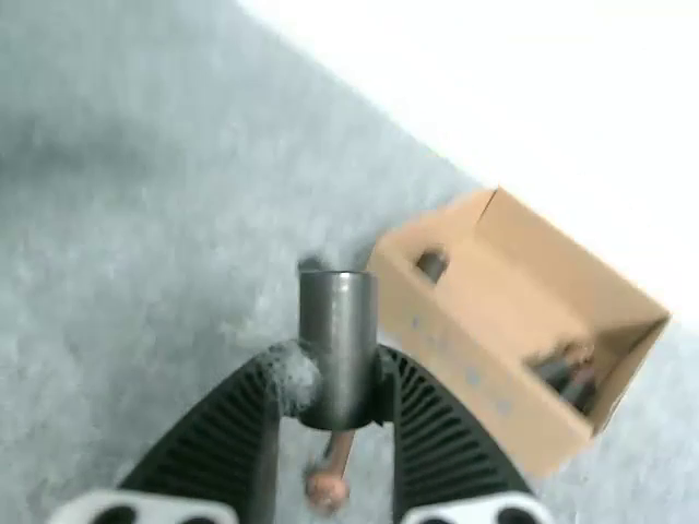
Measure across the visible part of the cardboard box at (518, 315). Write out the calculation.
Physical span: about 16.0 cm
Edge pixels: (419, 216), (613, 409)
Span in the image = sqrt((613 - 419)^2 + (409 - 216)^2) = 274 px
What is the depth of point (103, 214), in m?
0.318
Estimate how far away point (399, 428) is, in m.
0.096
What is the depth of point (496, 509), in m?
0.075
